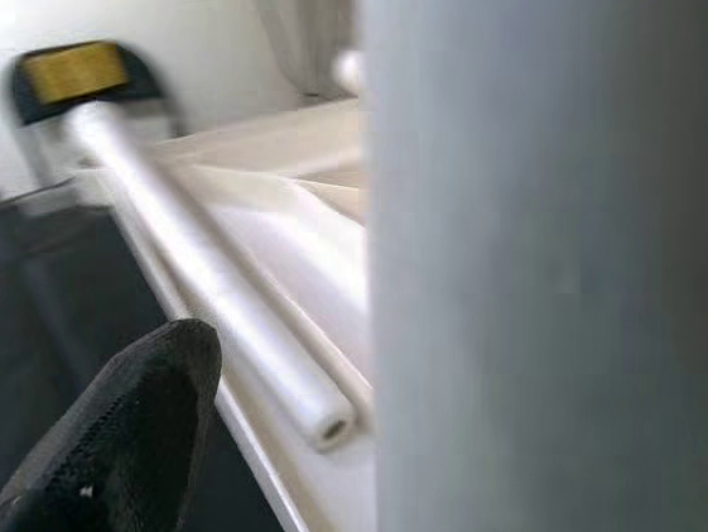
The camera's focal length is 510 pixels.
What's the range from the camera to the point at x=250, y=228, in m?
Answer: Its depth is about 0.308 m.
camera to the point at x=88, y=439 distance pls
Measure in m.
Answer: It's 0.062 m away.
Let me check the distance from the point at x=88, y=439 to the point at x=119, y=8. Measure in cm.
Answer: Best guess: 92.8 cm.
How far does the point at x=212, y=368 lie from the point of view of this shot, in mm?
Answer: 89 mm.
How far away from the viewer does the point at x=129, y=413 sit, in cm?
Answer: The depth is 6.7 cm.
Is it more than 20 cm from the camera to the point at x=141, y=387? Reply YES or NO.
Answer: NO.
